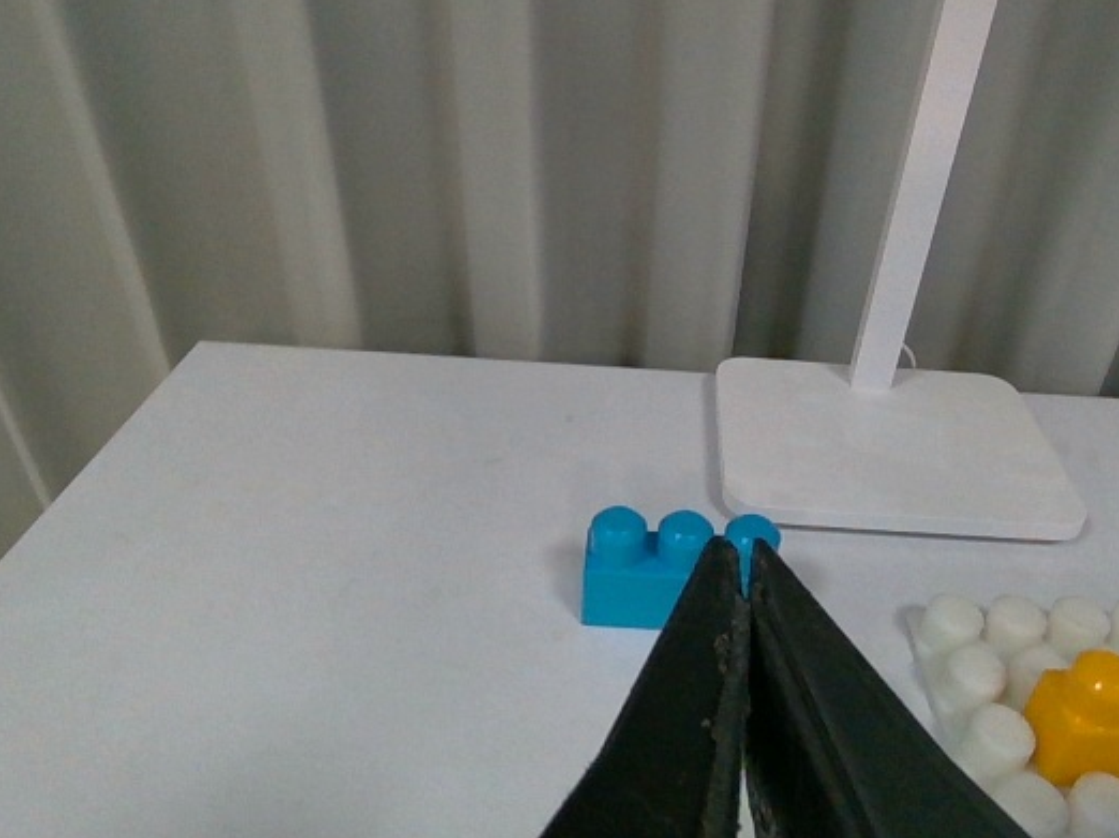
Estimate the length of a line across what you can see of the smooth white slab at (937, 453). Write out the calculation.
True size ~ 22.0 cm
Endpoints: (721, 438), (1058, 462)
Size in the image = sqrt((1058 - 721)**2 + (462 - 438)**2) = 338 px
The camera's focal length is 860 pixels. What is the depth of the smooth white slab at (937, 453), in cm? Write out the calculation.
Depth = focal length * true size / size in the image = 860 * 22.0 / 338 = 56.0 cm
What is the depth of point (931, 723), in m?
0.393
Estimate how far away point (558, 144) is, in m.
0.605
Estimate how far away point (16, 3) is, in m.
0.553
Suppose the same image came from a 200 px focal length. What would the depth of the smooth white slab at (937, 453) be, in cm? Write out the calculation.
Depth = focal length * true size / size in the image = 200 * 22.0 / 338 = 13.0 cm
